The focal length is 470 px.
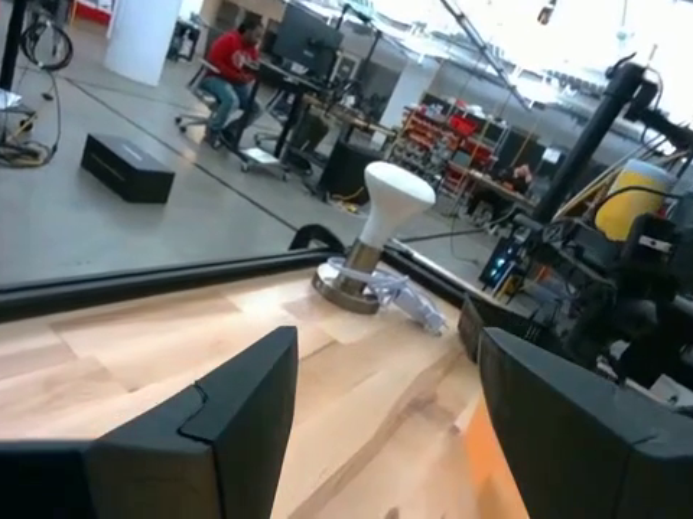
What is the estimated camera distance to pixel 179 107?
392.0 cm

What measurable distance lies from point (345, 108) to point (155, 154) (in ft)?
5.91

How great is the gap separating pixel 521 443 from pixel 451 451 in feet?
1.32

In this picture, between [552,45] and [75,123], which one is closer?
[75,123]

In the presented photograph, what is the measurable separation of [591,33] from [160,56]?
367.2 centimetres

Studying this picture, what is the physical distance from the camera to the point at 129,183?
2.37 metres

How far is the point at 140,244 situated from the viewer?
6.508 ft

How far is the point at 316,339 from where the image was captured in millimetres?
537

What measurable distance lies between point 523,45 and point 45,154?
12.686 feet

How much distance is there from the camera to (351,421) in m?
0.44

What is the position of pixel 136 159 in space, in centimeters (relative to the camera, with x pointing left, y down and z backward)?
(110.3, -52.6, -244.6)

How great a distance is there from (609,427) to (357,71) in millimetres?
4488

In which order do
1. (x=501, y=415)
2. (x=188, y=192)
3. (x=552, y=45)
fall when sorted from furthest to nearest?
(x=552, y=45) > (x=188, y=192) > (x=501, y=415)

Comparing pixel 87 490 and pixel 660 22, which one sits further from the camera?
pixel 660 22

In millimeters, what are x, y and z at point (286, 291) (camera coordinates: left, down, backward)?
(77, 42, -598)

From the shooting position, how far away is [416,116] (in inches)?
168.66

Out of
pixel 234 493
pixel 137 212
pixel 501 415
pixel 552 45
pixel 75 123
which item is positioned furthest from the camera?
pixel 552 45

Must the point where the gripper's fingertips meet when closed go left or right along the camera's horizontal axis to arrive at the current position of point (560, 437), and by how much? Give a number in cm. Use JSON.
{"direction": "right", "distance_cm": 2.4}

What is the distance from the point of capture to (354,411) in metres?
0.45

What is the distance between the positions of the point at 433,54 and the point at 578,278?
413.3cm

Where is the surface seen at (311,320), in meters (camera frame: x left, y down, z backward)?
(0.043, 0.074, -0.564)

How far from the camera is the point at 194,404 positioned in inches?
2.68

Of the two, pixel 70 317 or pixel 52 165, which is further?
pixel 52 165

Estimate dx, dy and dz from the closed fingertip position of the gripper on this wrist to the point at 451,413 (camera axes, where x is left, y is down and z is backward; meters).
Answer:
(-0.103, 0.147, -0.395)

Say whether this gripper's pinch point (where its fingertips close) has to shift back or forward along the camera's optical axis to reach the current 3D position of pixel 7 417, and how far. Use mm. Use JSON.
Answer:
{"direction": "forward", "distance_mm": 191}

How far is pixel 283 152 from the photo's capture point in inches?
150.50

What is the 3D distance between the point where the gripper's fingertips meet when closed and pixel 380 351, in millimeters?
462
